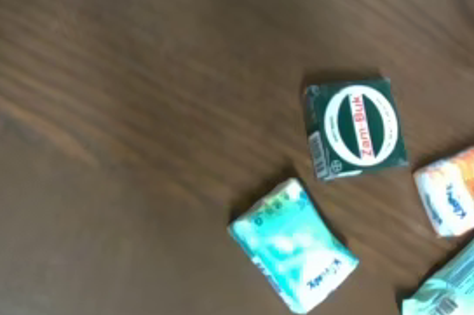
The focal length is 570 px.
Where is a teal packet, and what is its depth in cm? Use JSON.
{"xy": [304, 260], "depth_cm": 36.0}
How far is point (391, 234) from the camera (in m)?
0.419
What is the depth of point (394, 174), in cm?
42.4
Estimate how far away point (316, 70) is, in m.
0.409
